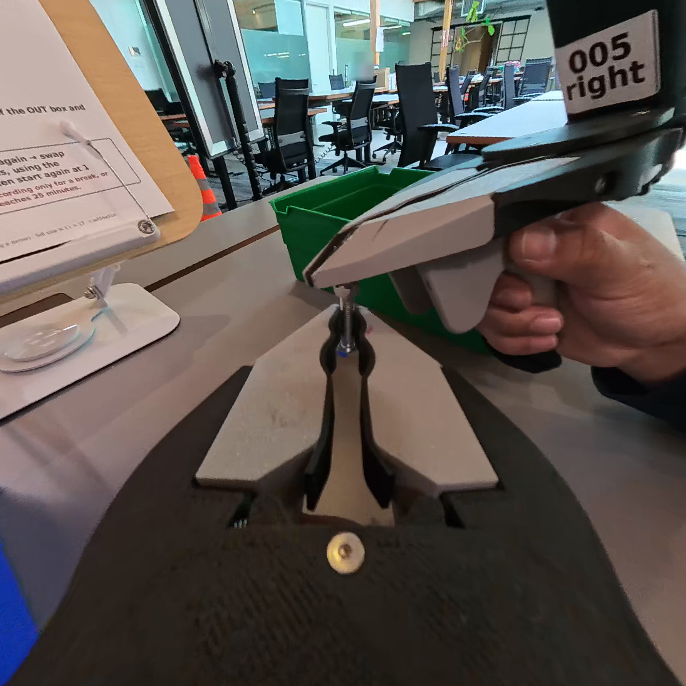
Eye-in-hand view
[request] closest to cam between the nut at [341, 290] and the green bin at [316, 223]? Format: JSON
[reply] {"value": "nut"}
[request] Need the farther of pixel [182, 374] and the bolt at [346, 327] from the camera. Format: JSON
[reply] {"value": "pixel [182, 374]"}
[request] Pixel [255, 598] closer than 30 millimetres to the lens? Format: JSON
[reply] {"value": false}
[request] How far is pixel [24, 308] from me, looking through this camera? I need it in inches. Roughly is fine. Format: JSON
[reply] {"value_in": 16}
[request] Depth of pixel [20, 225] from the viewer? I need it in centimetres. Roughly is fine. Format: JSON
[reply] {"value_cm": 22}
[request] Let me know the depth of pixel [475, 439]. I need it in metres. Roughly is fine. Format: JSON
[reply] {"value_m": 0.07}
